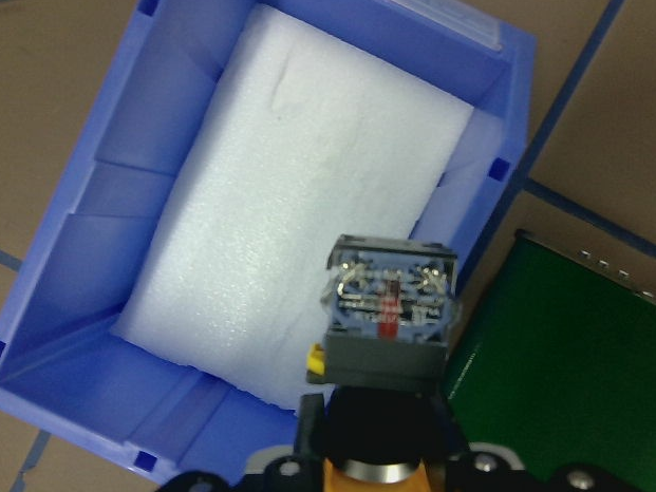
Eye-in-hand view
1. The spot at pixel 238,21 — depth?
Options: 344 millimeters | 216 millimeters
344 millimeters
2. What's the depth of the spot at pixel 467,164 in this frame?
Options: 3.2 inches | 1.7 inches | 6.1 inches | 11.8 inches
11.8 inches
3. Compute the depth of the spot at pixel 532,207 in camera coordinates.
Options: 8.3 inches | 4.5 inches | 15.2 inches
15.2 inches
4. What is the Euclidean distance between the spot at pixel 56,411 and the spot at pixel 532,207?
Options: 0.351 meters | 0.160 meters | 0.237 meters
0.351 meters
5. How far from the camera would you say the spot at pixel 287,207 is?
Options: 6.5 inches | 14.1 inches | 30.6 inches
14.1 inches
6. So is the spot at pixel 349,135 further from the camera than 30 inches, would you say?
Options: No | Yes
No
